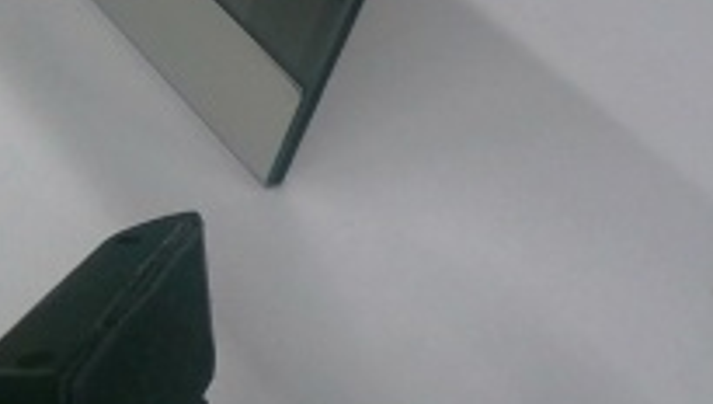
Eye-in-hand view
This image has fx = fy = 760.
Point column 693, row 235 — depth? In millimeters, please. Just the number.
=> 206
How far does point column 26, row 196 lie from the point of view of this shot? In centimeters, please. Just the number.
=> 16.8
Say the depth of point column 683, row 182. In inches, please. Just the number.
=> 8.6
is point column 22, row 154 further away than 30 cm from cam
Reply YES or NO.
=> NO.
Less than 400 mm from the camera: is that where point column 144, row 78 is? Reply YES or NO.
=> YES.
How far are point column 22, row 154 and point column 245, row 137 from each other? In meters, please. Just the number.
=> 0.049
